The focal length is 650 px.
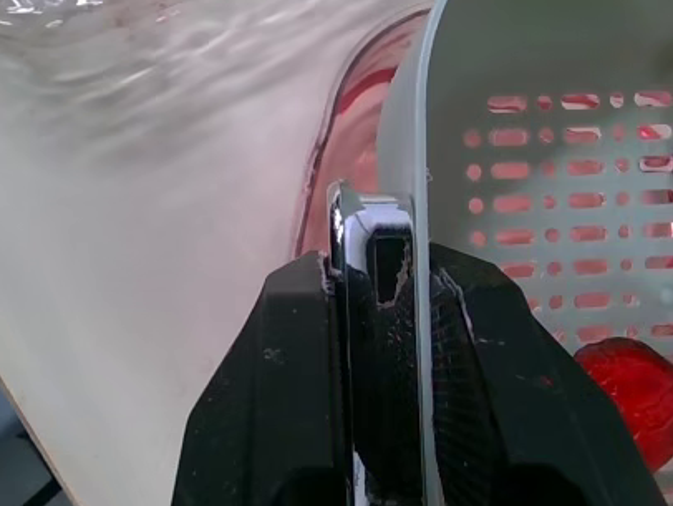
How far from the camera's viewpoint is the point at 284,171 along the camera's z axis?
25.3cm

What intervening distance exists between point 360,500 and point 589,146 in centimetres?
9.6

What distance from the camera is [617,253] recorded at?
0.140 m

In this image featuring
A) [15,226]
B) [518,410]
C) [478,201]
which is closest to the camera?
[518,410]

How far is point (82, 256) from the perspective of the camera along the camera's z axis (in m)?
0.238

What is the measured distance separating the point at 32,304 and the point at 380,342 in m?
0.196

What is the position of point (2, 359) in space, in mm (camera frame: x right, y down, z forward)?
(-122, 39, 233)

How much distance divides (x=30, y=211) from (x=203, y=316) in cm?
7.4

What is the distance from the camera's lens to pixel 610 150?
14.0 cm

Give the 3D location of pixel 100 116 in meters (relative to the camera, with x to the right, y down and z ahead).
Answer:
(-0.089, -0.051, 0.238)

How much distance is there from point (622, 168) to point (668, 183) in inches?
0.46

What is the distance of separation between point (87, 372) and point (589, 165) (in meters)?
0.188

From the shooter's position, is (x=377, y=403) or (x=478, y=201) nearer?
(x=377, y=403)

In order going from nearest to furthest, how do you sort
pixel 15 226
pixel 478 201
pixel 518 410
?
pixel 518 410 < pixel 478 201 < pixel 15 226

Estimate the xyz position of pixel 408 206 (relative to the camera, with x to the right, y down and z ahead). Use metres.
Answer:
(0.009, -0.006, 0.081)

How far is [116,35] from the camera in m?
0.241

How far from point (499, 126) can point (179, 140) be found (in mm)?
145

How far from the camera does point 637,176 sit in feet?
0.462

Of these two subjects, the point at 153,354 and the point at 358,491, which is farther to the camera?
the point at 153,354

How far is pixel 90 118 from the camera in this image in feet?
0.780

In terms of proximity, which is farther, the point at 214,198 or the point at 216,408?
the point at 214,198

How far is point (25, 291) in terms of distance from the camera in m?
0.234

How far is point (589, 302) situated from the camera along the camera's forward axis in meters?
0.139
